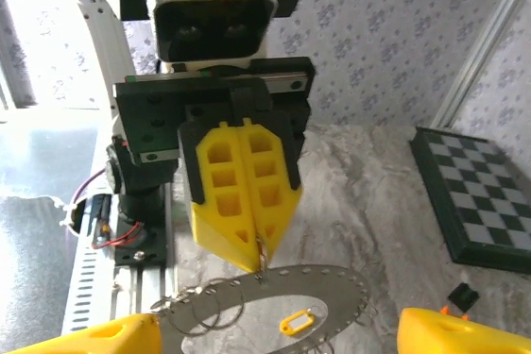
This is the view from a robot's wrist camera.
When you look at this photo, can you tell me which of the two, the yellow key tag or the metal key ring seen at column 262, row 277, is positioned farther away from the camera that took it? The yellow key tag
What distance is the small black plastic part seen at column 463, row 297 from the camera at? 53.9 cm
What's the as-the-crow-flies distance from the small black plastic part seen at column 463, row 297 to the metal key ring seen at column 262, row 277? 48.9 cm
